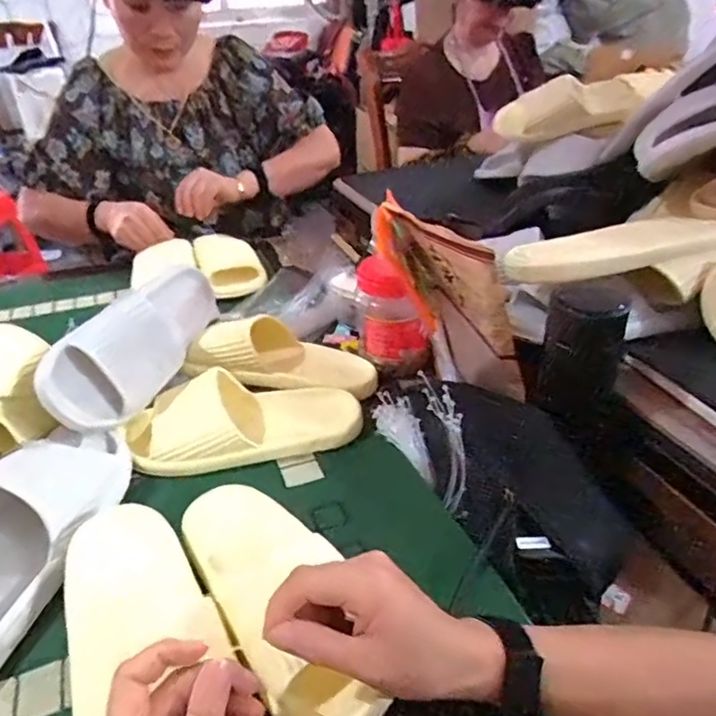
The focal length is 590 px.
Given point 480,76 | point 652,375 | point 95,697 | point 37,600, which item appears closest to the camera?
point 95,697

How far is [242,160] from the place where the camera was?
1.189 meters

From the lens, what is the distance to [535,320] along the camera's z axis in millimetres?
651

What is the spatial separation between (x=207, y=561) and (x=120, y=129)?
906 millimetres

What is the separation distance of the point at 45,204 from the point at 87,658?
931mm

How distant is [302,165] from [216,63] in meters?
0.245

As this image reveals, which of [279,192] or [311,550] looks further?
[279,192]

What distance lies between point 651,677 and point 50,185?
1156 millimetres

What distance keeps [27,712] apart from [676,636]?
44.2 centimetres

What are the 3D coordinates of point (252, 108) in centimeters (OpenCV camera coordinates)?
(-20.4, -48.2, 114.9)

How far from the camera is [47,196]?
3.596 ft

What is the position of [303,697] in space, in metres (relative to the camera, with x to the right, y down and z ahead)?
(-0.036, 0.220, 0.386)

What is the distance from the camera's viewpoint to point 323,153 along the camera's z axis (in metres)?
1.225

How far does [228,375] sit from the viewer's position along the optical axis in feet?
2.157

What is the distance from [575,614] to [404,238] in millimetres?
399

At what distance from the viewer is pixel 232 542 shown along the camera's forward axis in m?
0.500

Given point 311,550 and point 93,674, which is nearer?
point 93,674

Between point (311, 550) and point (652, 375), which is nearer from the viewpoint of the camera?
point (311, 550)

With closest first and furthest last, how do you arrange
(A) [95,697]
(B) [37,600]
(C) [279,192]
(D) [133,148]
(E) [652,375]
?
1. (A) [95,697]
2. (B) [37,600]
3. (E) [652,375]
4. (D) [133,148]
5. (C) [279,192]

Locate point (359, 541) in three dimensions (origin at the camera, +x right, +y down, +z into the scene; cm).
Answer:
(0.1, 16.7, 54.2)

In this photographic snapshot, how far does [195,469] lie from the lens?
23.89 inches

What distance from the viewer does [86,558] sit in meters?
0.467

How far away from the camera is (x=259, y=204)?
1231 millimetres
